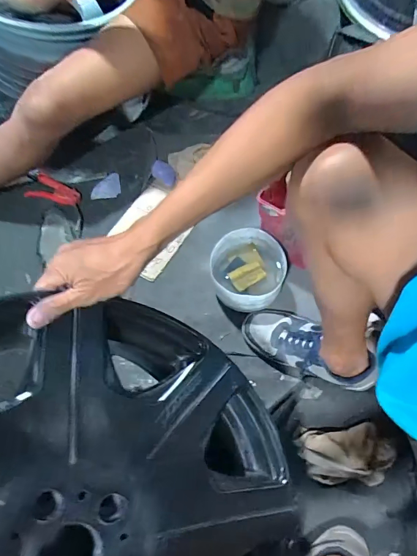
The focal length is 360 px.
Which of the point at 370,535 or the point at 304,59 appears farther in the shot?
the point at 304,59

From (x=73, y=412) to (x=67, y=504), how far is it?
0.306ft

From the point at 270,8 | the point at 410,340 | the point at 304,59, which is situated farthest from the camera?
the point at 304,59

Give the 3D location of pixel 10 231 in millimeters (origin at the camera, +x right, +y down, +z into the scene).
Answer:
(-487, -110, 912)

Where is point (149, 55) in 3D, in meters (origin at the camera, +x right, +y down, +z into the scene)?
(-0.125, -0.470, 0.830)

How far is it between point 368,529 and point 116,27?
1.048 metres

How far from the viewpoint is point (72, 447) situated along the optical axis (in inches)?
14.87

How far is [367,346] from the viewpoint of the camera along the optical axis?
0.604 metres

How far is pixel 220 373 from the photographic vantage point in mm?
458

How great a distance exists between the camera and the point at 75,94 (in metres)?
0.730

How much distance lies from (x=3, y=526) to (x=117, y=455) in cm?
12.2

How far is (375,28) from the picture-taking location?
32.30 inches

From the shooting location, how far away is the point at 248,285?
2.512 feet

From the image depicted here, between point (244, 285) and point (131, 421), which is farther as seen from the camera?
point (244, 285)

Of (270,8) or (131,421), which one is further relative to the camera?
(270,8)

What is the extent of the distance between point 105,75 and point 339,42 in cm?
42.5

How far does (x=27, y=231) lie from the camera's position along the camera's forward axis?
0.922 meters

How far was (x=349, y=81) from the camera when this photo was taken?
31.8 centimetres

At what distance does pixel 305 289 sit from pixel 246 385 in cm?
38.1

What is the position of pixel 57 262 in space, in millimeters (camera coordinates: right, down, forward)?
(-159, -14, 387)

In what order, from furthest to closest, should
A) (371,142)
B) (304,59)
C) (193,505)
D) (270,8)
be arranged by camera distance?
(304,59), (270,8), (193,505), (371,142)

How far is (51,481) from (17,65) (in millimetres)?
891

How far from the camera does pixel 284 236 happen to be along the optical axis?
76.9 centimetres
